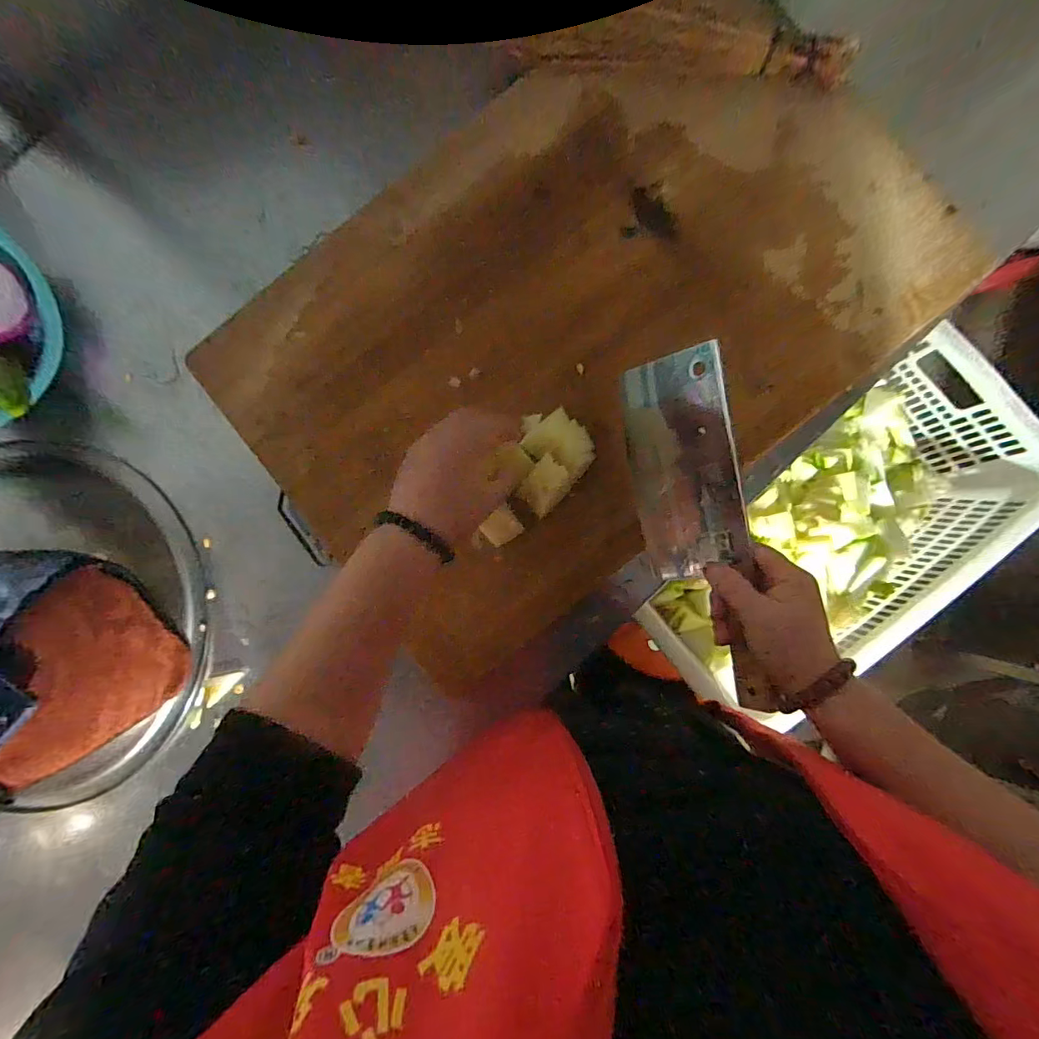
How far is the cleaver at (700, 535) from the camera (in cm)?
42.5
